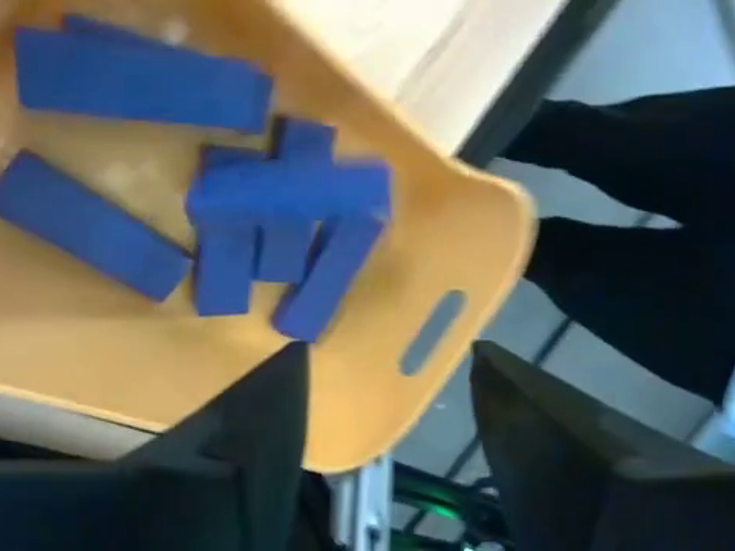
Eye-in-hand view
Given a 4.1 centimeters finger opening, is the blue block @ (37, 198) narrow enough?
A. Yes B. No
A. Yes
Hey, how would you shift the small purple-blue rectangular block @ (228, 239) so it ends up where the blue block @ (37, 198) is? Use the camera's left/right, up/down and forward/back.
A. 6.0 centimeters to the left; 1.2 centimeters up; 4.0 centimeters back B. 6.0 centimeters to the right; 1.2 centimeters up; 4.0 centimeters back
A. 6.0 centimeters to the left; 1.2 centimeters up; 4.0 centimeters back
